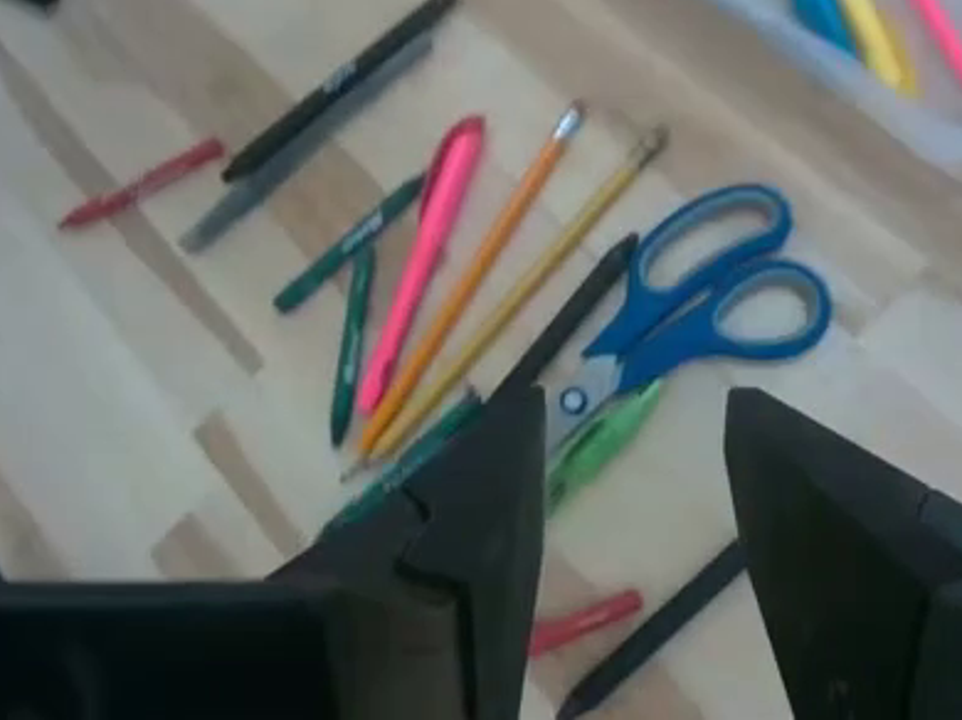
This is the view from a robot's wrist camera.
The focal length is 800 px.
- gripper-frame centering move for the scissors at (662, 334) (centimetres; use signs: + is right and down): (+2.9, +7.5)
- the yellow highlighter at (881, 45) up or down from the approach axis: up
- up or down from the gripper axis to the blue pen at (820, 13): up
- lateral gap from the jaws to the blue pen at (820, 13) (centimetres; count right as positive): +10.0
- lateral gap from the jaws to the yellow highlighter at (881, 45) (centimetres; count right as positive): +12.3
